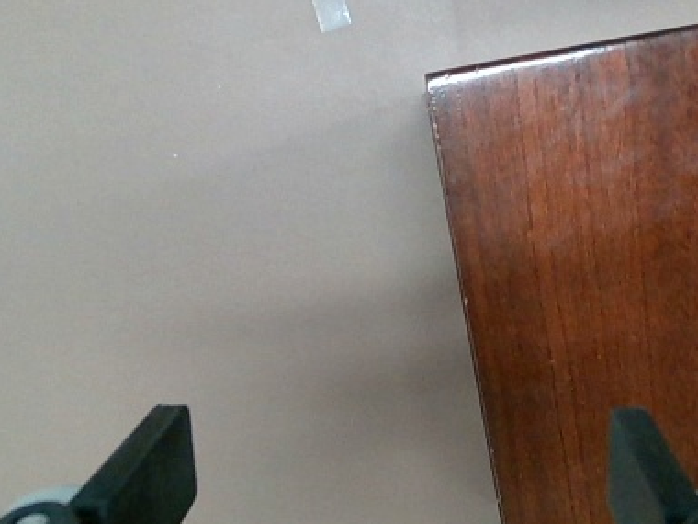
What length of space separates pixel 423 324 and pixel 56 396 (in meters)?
0.311

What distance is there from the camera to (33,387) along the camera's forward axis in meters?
0.616

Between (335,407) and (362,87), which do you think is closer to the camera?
(362,87)

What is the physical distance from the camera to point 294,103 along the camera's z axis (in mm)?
550

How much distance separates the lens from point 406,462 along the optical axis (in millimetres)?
596

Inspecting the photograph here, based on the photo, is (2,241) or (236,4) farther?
(2,241)

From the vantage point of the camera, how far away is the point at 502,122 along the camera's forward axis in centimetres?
33.3

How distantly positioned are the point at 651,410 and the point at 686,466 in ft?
0.115

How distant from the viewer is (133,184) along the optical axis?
57.5cm

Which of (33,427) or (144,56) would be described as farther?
(33,427)

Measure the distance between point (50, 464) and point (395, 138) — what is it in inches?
15.64

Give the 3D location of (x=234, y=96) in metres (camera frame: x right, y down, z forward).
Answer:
(-0.089, -0.129, 0.553)

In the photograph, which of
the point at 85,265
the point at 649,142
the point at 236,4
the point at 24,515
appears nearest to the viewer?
the point at 24,515

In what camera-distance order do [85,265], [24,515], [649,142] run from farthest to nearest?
[85,265]
[649,142]
[24,515]

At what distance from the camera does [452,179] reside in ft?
1.116

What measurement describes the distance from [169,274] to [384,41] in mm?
252

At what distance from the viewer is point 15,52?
1.850 ft

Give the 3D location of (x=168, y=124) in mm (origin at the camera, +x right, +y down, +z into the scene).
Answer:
(-141, -109, 563)

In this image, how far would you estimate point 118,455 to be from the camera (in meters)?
0.138

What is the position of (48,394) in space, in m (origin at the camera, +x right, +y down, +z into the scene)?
(-0.248, 0.108, 0.616)

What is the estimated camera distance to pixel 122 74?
55.9cm

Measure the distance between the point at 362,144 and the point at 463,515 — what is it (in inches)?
12.46

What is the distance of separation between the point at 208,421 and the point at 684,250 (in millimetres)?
411
